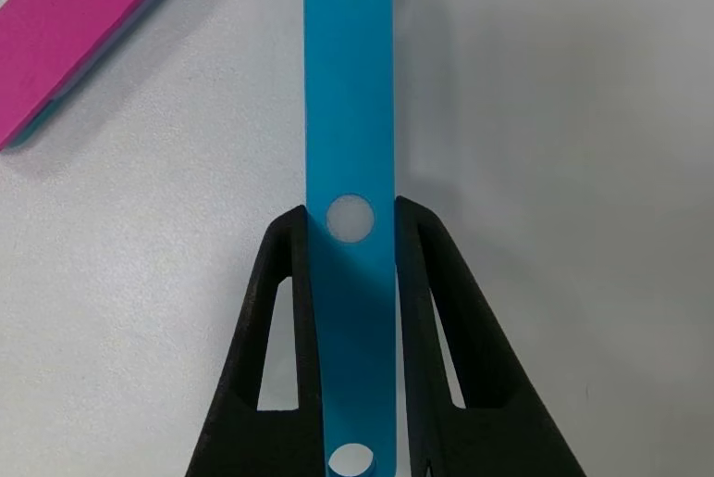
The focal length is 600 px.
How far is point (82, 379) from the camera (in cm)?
15.1
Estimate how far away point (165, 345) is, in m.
0.150
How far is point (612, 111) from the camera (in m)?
0.144
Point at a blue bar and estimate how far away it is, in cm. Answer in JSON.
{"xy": [349, 94], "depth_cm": 12.7}
